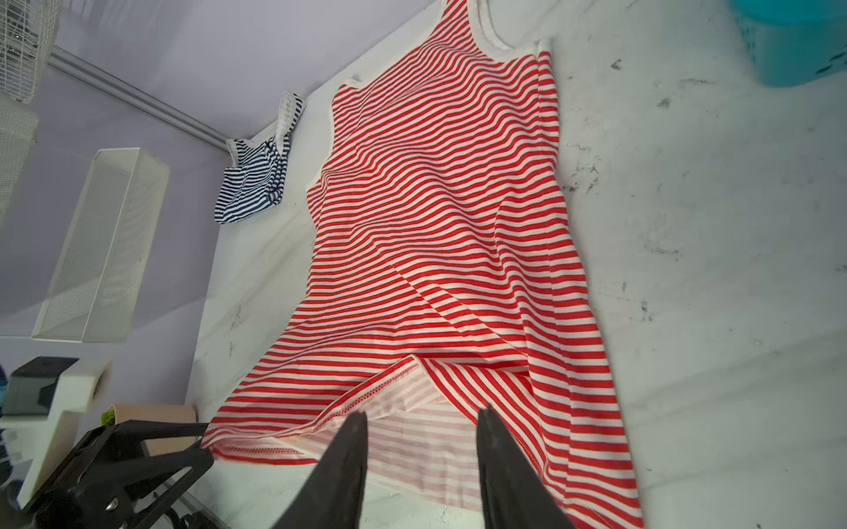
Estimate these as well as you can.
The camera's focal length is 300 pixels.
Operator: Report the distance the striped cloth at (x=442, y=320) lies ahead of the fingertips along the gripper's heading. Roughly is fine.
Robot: Approximately 17 centimeters
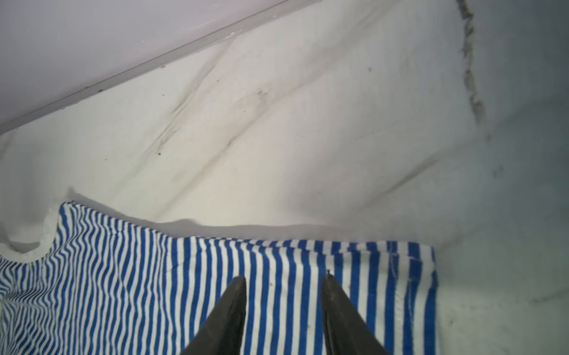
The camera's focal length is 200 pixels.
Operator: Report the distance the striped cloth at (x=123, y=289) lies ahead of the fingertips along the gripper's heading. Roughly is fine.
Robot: Approximately 6 centimeters
